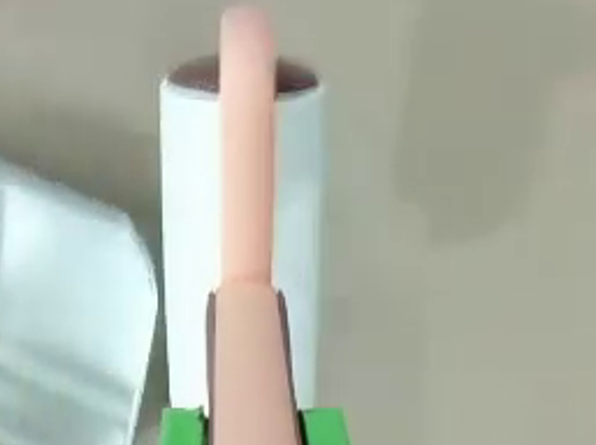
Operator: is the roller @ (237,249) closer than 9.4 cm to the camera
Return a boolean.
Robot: false
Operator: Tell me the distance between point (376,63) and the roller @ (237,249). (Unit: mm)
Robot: approx. 179 mm
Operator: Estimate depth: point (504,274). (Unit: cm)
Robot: approx. 34.8 cm
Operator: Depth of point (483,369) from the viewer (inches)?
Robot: approx. 14.1 in
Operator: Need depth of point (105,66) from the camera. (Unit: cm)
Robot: approx. 39.0 cm
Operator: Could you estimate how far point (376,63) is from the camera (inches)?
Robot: approx. 13.7 in
